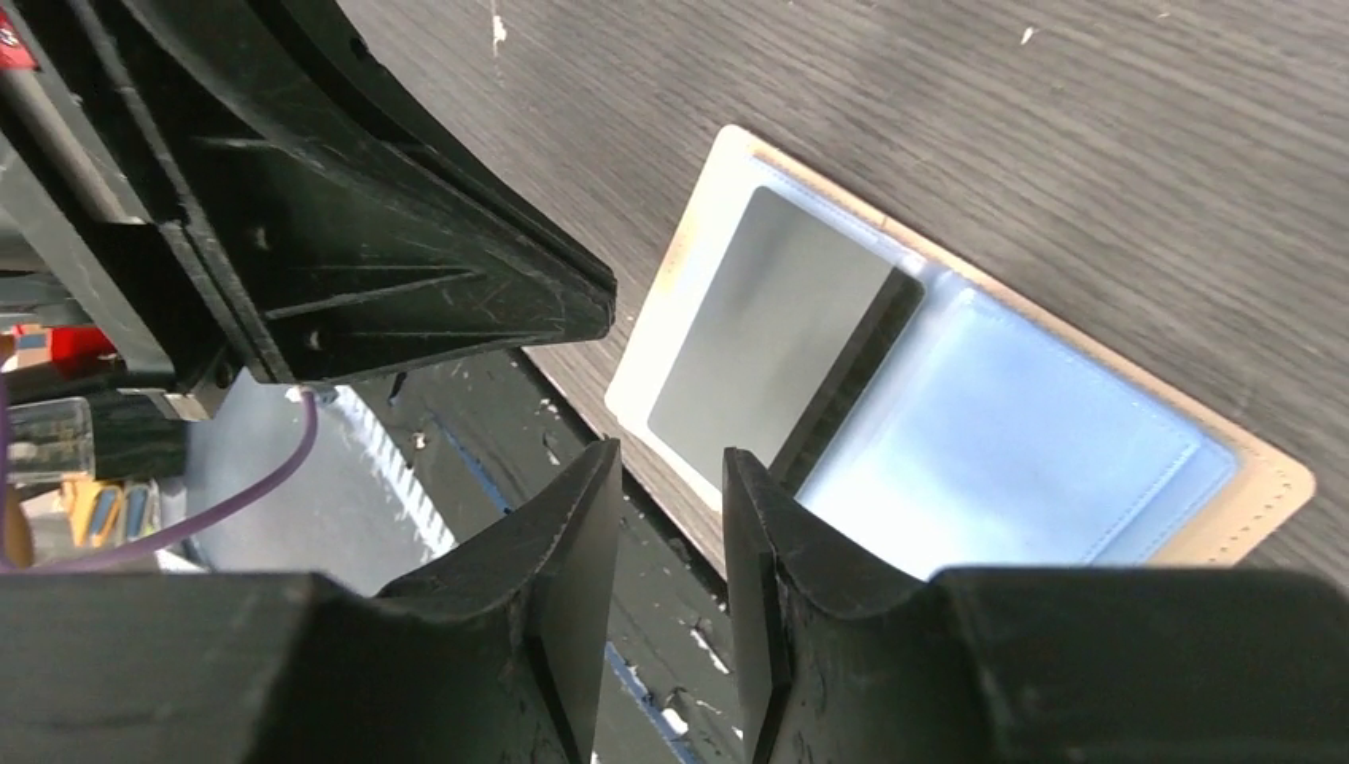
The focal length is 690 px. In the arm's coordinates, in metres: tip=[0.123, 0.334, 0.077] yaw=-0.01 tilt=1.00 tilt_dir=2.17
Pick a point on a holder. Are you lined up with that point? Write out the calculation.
Holder: pixel (1257, 478)
Spot straight below the gripper: (805, 427)
Error right in the image: about 0.098 m
Error up in the image: about 0.002 m
Image right, in the arm's axes = (cos(yaw), sin(yaw)) = (cos(-0.01), sin(-0.01)) = (1.000, -0.010)
Image up, in the arm's axes = (-sin(yaw), cos(yaw)) = (0.010, 1.000)
Move = error right * image right + error up * image up = 0.098 * (1.000, -0.010) + 0.002 * (0.010, 1.000) = (0.098, 0.001) m
Target = tip + move = (0.123, 0.334) + (0.098, 0.001) = (0.221, 0.335) m
Length of the move = sqrt(0.098^2 + 0.001^2) = 0.098 m
Lined up (within 0.02 m)? 0.098 >= 0.02, so no
